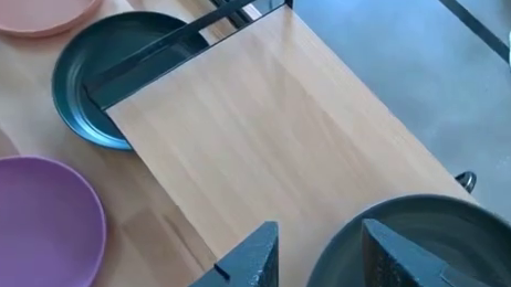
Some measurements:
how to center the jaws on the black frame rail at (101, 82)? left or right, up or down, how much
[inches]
6.0 left and 1.1 up
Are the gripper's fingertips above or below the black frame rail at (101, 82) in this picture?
below
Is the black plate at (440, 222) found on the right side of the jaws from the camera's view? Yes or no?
yes
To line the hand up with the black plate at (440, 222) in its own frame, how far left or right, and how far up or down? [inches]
3.8 right and 2.6 down
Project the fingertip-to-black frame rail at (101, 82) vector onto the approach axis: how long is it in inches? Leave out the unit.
7.1
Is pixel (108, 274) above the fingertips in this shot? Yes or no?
no
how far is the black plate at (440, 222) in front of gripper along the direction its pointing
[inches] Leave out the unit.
5.2
